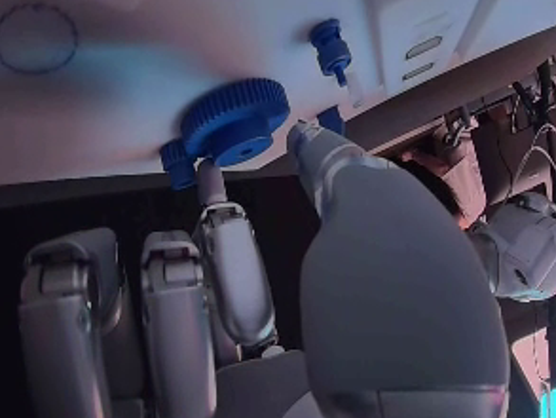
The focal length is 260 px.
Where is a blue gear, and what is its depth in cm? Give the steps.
Location: (234, 122)
Opposite edges: (184, 145), (286, 100)
Apparent size = sqrt((286 - 184)**2 + (145 - 100)**2) = 111 px
Real size ~ 5.6 cm
Depth = focal length * real size / apparent size = 260 * 5.6 / 111 = 13.1 cm
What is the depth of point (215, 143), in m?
0.13
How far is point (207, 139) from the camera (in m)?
0.13
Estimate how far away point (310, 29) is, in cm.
9.6
